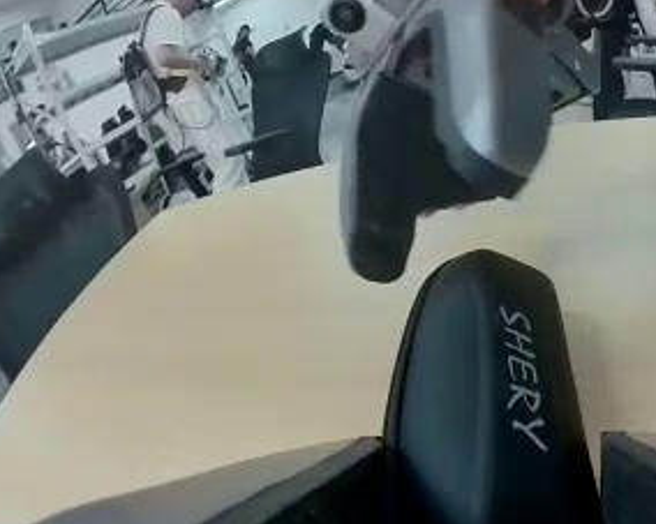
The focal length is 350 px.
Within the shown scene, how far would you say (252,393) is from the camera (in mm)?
257

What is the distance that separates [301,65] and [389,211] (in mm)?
1439

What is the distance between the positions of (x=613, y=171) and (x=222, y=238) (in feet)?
1.565

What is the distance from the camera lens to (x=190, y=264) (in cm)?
48.1

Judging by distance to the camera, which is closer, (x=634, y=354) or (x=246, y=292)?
(x=634, y=354)

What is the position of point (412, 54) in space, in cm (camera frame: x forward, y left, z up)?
(13.4, -2.9, 8.7)

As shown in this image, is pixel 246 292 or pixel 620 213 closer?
pixel 620 213

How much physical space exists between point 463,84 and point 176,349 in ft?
1.117

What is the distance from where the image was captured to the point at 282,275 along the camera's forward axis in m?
0.359

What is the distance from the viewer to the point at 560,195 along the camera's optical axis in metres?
0.265

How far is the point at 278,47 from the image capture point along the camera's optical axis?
1452 mm

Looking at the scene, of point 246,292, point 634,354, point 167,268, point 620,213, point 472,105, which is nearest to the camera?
point 472,105

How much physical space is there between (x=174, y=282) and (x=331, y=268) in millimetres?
233

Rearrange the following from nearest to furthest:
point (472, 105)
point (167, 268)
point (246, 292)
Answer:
point (472, 105) → point (246, 292) → point (167, 268)

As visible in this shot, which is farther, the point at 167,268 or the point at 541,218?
the point at 167,268

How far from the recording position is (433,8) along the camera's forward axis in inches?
4.40

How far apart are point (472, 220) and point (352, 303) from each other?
13.0 cm

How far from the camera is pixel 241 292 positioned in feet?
1.218

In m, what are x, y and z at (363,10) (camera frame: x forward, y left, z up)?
(0.153, -0.008, 0.120)

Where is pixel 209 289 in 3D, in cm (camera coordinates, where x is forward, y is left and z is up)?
(40.6, 12.9, -2.9)

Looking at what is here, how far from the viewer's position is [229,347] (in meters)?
0.311

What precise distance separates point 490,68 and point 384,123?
2.82 inches

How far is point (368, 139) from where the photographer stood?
6.05 inches
